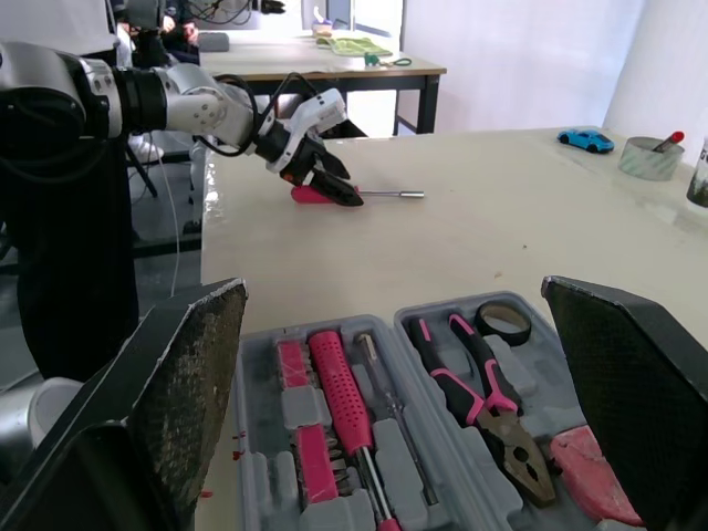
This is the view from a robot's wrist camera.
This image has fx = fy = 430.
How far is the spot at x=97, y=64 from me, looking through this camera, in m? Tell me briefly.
From the lens, the spot at x=97, y=64 is about 0.383 meters away.
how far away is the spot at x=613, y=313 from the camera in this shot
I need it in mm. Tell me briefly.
From the viewpoint of this photo, the spot at x=613, y=313 is 75 millimeters away.
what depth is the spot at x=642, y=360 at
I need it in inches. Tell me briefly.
The estimated depth of the spot at x=642, y=360 from the camera is 2.6 inches.
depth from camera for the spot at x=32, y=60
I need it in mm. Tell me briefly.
In this image, the depth of the spot at x=32, y=60 is roughly 331 millimeters.
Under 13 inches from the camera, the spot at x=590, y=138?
no
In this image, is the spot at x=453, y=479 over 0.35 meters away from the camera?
no
